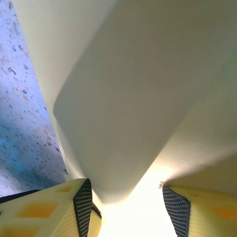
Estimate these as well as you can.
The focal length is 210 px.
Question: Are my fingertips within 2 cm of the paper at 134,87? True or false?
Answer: false

